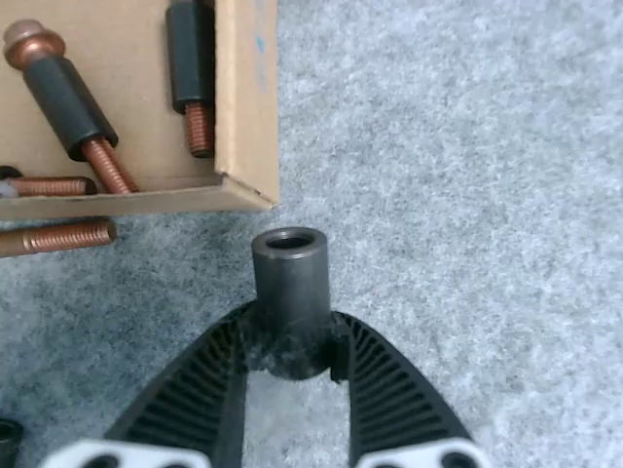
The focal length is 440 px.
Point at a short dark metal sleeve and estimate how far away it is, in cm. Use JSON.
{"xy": [70, 107], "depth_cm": 15.3}
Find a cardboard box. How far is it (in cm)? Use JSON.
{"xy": [115, 39], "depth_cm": 16.9}
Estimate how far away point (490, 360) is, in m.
0.148
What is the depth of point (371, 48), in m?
0.160
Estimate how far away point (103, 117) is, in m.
0.159
